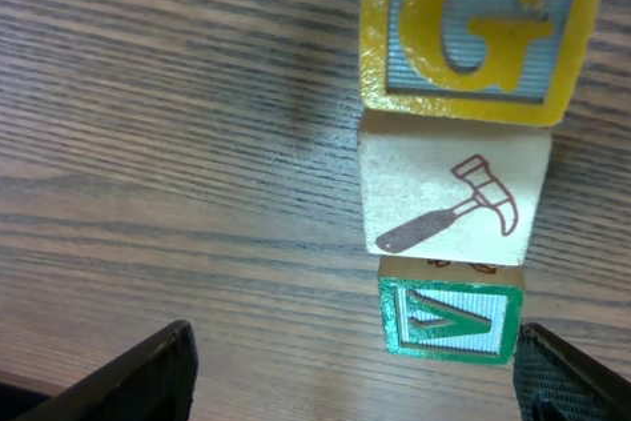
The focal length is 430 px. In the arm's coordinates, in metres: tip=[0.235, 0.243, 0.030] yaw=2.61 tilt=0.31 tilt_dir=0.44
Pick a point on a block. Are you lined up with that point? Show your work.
Block: pixel (479, 15)
Going straight down, the gripper lands at: (376, 228)
Gap right in the image: about 0.016 m
Gap up in the image: about 0.070 m
Image right, in the arm's axes = (cos(yaw), sin(yaw)) = (cos(2.61), sin(2.61)) = (-0.862, 0.507)
Image up, in the arm's axes = (-sin(yaw), cos(yaw)) = (-0.507, -0.862)
Move = gap right * image right + gap up * image up = 0.016 * (-0.862, 0.507) + 0.070 * (-0.507, -0.862) = (-0.049, -0.052) m
Goal = tip + move = (0.235, 0.243) + (-0.049, -0.052) = (0.186, 0.191) m
Length of the move = sqrt((-0.049)^2 + (-0.052)^2) = 0.071 m
Lined up (within 0.02 m)? 0.071 >= 0.02, so no
